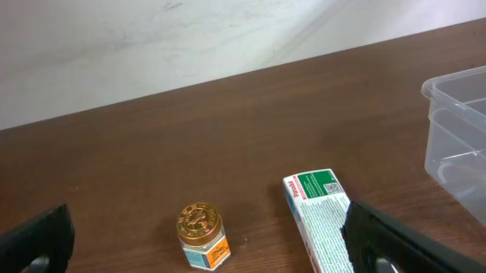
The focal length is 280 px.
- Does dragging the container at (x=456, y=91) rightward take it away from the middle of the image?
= yes
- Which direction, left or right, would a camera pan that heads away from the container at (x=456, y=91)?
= left
